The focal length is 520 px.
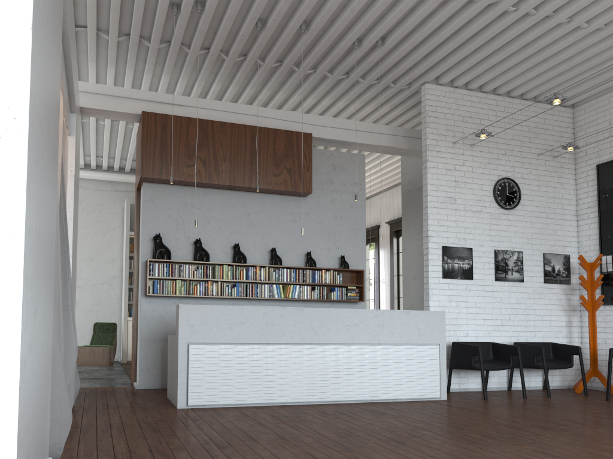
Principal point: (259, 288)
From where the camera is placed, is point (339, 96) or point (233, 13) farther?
point (339, 96)

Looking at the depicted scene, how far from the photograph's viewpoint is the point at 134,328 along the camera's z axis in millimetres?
7750

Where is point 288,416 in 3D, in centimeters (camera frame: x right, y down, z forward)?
(29, 131, 531)

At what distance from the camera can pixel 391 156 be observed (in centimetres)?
1147

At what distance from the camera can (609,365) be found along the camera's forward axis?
6.92 meters

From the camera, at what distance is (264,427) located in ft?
15.7

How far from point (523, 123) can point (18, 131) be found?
8292mm

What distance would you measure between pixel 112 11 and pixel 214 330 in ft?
12.8

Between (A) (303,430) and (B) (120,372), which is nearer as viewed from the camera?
(A) (303,430)

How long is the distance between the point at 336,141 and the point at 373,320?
3.37 metres

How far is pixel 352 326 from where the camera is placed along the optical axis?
6.40m

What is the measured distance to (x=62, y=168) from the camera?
538 cm

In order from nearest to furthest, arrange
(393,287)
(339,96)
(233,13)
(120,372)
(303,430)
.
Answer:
(303,430) → (233,13) → (339,96) → (120,372) → (393,287)

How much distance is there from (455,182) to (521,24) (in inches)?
87.0

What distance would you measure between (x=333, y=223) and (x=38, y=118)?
6.35 meters

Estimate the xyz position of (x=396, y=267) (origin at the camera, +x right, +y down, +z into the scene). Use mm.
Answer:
(3594, -524, 13634)

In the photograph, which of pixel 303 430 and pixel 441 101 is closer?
pixel 303 430

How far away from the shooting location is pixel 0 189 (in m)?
2.01

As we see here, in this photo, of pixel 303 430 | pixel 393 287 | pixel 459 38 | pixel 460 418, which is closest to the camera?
pixel 303 430

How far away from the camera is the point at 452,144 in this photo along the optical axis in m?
7.83

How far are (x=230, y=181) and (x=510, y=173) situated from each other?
4349 millimetres

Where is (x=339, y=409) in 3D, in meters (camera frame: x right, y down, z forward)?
(0.89, 1.36, 5.82)

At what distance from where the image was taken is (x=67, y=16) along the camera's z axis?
13.6 ft
